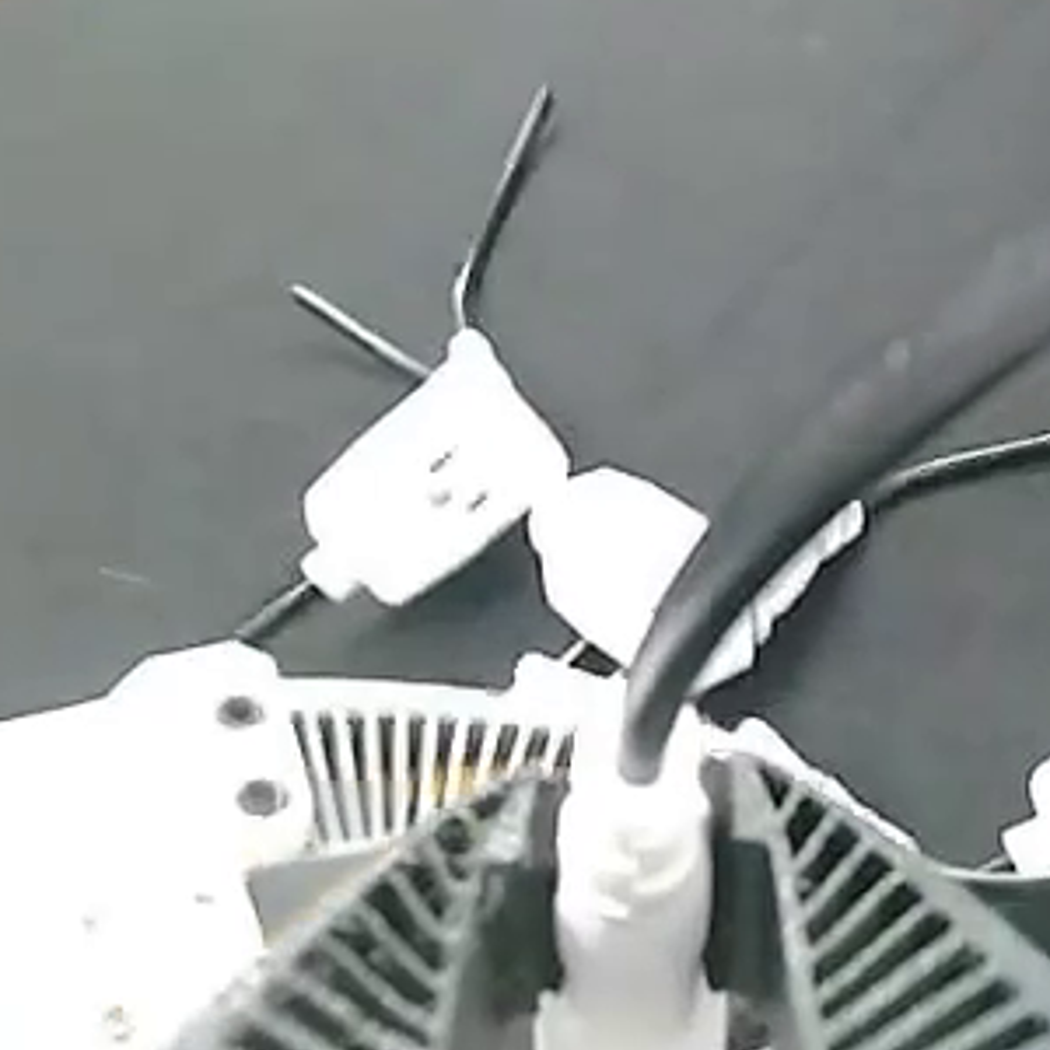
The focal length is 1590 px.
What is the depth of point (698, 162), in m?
0.454
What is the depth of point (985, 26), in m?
0.467
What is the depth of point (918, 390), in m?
0.079
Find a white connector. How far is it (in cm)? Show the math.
Pixel: (631, 1030)
Endpoints: (554, 894), (708, 894)
Span in the image = 708 - 554 = 154 px
Physical span: about 1.2 cm
Depth = focal length * physical span / span in the image = 1590 * 1.2 / 154 = 12.4 cm
